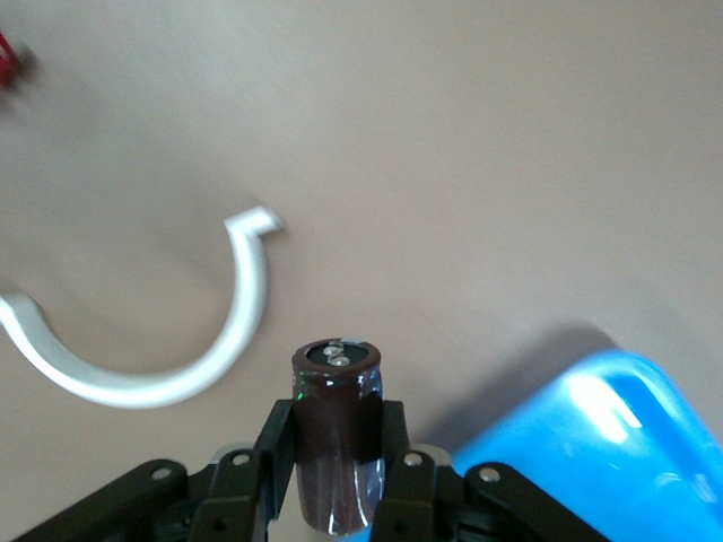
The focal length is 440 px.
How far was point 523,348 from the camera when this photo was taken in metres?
0.29

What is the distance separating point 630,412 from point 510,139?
0.670 feet

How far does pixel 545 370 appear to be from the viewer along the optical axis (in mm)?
298

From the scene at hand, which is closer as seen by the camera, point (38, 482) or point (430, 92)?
point (430, 92)

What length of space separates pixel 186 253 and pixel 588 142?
0.27 m

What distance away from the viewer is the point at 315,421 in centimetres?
14.3

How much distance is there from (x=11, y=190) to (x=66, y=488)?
20.8 centimetres

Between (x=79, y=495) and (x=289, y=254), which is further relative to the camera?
(x=79, y=495)

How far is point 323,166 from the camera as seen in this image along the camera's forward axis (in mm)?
278

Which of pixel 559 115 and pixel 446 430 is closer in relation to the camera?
pixel 559 115

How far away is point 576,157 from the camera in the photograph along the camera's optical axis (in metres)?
0.28

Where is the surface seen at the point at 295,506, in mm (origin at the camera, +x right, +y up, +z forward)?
(-50, -165, 311)

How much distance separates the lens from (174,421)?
300 mm

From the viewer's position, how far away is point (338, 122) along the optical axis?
10.79 inches

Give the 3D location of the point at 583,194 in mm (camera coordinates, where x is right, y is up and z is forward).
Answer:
(141, 52, 281)

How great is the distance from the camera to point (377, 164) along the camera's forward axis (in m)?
0.28

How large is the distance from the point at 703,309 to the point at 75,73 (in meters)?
0.43

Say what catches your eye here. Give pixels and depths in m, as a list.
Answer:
- white curved bracket (172, 388): 0.277 m
- brown electrolytic capacitor (336, 435): 0.143 m
